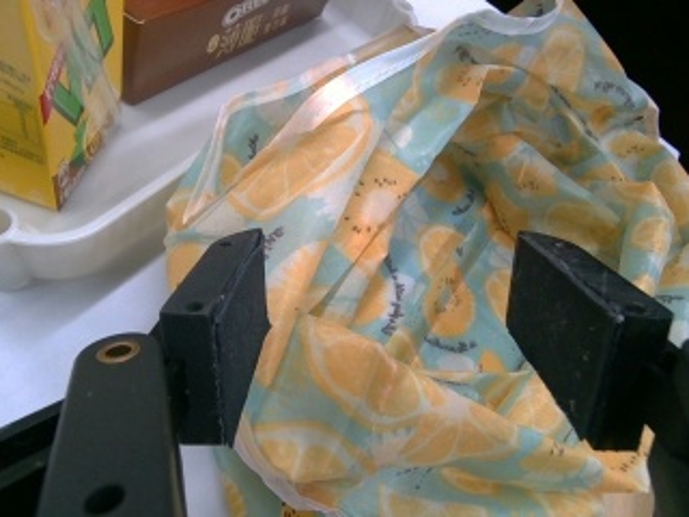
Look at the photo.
The spot at (x=326, y=134) has a depth from the camera of 14 cm.
Relative to the camera, the spot at (x=343, y=22) sits at a depth of 37 cm.
The camera is separated from the spot at (x=552, y=406) by 16 cm.
The range from the camera to the spot at (x=197, y=483) is 17 cm.
The distance between the lens and the spot at (x=341, y=203) is 13 cm.
Judging by eye, the spot at (x=119, y=306) is 20 cm from the camera.
The spot at (x=341, y=52) is at a depth of 35 cm.
